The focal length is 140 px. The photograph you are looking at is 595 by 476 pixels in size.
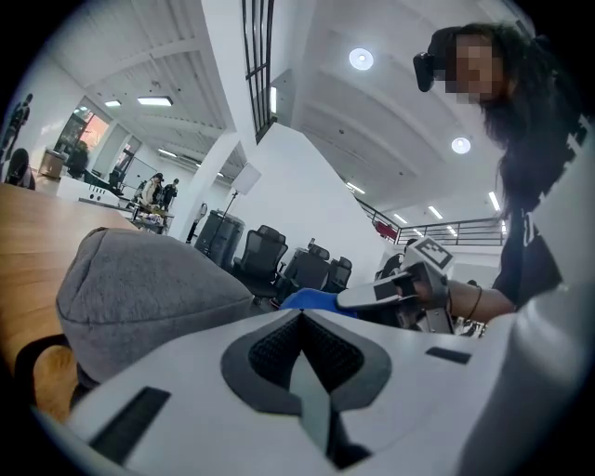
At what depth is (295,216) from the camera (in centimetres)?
300.4

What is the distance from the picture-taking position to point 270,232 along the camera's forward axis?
2.058 metres

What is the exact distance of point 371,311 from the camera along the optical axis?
18.6 centimetres

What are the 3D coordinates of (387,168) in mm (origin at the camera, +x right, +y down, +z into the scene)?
(3870, -3183, 5297)

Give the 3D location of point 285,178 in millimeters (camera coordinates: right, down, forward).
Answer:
(-328, -1391, 2990)

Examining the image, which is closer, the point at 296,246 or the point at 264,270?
the point at 264,270

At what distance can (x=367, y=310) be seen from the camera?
181mm

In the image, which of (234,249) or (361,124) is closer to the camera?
(234,249)

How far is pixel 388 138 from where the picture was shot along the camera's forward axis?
390.4cm

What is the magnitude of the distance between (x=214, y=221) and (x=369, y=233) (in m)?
3.425

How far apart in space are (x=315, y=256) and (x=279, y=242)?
60.5cm

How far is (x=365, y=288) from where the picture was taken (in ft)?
0.575

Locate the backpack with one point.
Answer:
(150,288)

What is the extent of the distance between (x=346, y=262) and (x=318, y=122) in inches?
216.92

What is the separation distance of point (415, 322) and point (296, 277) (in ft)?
6.444

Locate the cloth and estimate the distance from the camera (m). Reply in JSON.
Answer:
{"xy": [311, 300], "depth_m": 0.194}

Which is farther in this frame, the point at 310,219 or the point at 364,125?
the point at 364,125

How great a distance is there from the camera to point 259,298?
6.980ft

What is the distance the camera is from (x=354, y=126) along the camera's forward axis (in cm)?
412.5
